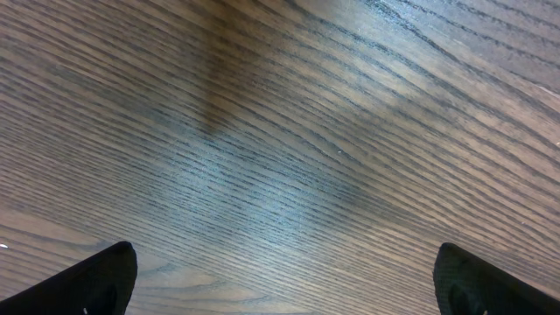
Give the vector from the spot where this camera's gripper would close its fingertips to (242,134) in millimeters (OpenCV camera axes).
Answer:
(-16, -44, 30)

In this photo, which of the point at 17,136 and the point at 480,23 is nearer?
the point at 480,23

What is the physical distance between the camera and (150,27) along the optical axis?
0.349 ft

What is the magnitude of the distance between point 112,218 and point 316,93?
12.4 centimetres

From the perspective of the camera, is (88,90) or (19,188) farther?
(19,188)

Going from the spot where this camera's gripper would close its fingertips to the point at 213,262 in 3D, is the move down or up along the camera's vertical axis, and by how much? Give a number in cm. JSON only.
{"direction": "down", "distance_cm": 2.6}

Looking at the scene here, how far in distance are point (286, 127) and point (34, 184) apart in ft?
0.430

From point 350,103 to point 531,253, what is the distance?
132 millimetres

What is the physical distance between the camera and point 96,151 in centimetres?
13.2

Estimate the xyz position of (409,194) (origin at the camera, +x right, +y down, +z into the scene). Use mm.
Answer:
(61, 18, 136)

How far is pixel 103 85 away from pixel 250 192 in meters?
0.078

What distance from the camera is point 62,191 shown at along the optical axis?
0.471 ft

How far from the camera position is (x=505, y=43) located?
10.4 cm

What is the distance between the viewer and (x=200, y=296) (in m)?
0.177

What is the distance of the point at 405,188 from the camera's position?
0.134 m

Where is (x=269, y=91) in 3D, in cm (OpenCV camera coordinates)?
(-0.5, -2.7, 11.6)

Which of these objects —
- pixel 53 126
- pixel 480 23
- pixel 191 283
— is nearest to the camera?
pixel 480 23

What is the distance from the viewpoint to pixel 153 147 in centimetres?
13.0

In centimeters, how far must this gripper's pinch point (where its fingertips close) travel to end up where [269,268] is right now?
7.4

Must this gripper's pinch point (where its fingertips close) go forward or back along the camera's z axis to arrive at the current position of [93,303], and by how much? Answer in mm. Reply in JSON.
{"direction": "back", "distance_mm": 25}

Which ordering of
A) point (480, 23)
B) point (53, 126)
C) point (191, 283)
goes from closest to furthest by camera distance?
point (480, 23) → point (53, 126) → point (191, 283)

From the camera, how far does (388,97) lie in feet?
0.377

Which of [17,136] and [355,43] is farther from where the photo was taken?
[17,136]

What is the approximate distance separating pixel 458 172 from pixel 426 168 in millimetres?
15

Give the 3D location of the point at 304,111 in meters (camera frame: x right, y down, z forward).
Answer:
(0.010, -0.019, 0.119)

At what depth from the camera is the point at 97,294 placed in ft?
0.234

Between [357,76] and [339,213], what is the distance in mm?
67
